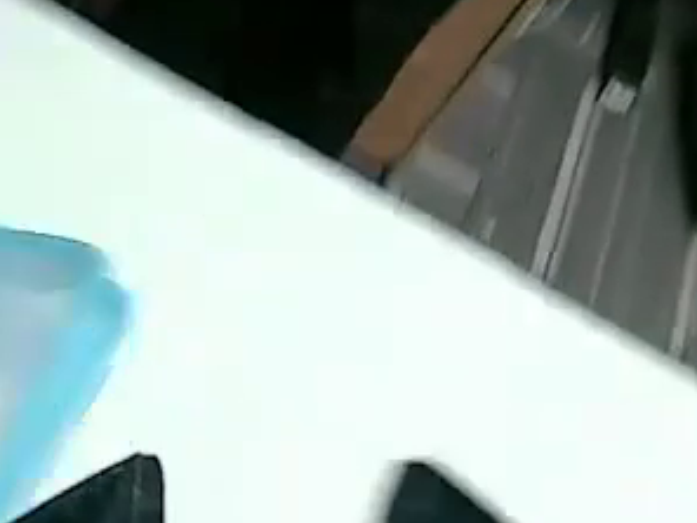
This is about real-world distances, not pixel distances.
**Question:** Determine the distance from the point at (55, 488) to the point at (12, 382).
**Answer:** 4.6 centimetres

**Question:** Tell me if the point at (41, 97) is nearer to the camera than 100 centimetres.
**Answer:** yes

**Question:** Relative to the camera, is the point at (121, 151) nearer than the point at (55, 488)?
**Answer:** no

**Question:** What depth does the camera see the point at (304, 340) at?
**Answer:** 47.1 centimetres

**Question:** Give the 3D distance separating the point at (184, 338) and the point at (128, 265).
**Answer:** 4.1 centimetres

**Question:** How far away from the viewer does the point at (128, 265) sit?
**Answer:** 45.3 centimetres

**Question:** How long would a straight line from the point at (121, 151) to the point at (41, 97) be?
**Answer:** 4.4 centimetres

**Question:** Give me the depth of the point at (12, 382).
**Answer:** 40.1 centimetres

